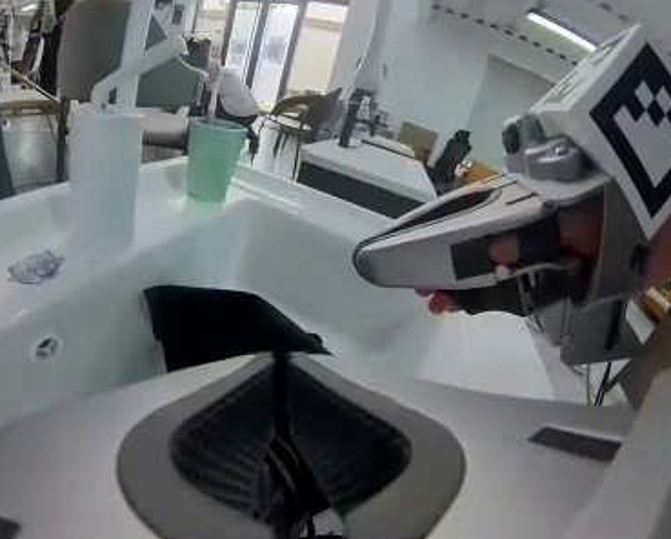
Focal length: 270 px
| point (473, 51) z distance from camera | 131.9in |
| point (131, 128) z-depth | 5.6in |
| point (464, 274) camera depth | 5.3in |
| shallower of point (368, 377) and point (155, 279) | Point (368, 377) |
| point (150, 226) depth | 8.7in |
